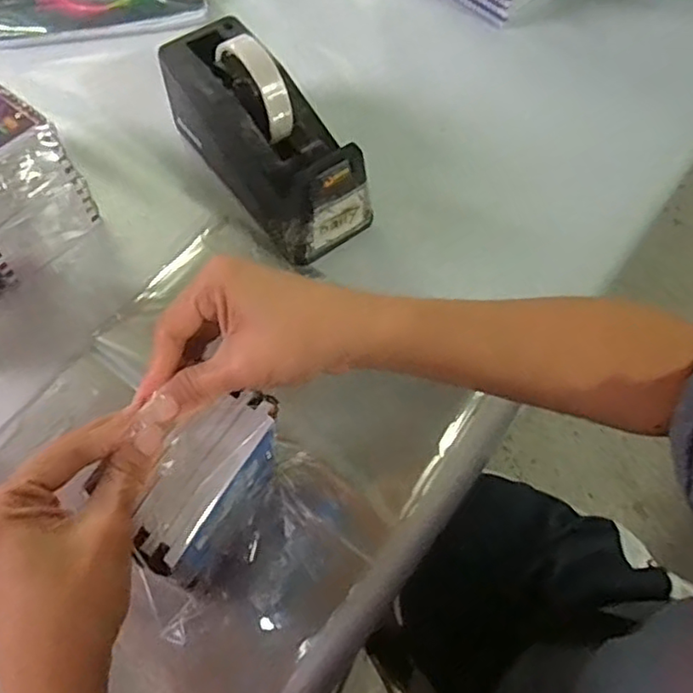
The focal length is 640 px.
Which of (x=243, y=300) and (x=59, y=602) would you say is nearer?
(x=59, y=602)

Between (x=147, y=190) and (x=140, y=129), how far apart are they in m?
0.070

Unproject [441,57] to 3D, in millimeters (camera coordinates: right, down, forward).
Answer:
(96, -293, 629)

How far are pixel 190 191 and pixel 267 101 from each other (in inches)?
4.73

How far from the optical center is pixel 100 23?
0.631m

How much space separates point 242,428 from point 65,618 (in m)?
0.111

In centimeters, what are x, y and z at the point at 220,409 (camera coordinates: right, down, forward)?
(-6.4, 3.1, 32.2)

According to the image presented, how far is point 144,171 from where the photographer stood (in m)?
0.550

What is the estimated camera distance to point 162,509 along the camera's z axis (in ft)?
0.977

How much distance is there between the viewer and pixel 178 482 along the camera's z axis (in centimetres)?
30.4

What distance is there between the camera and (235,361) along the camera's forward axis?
0.300 m

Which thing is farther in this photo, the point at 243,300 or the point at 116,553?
the point at 243,300

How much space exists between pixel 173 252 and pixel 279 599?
278 millimetres

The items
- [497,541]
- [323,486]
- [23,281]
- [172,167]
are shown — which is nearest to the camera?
[323,486]

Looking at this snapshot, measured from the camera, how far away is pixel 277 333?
0.298m

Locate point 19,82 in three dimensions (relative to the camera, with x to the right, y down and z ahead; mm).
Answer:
(-321, -259, 595)

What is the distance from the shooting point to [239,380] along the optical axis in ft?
0.990

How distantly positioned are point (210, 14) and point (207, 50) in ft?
0.556

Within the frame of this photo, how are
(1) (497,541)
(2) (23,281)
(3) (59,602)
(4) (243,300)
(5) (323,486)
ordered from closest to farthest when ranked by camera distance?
(3) (59,602) < (4) (243,300) < (5) (323,486) < (2) (23,281) < (1) (497,541)

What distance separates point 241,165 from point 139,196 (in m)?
0.107

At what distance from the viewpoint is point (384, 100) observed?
596 millimetres

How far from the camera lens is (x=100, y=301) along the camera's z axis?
492 millimetres

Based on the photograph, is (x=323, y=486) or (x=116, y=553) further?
(x=323, y=486)
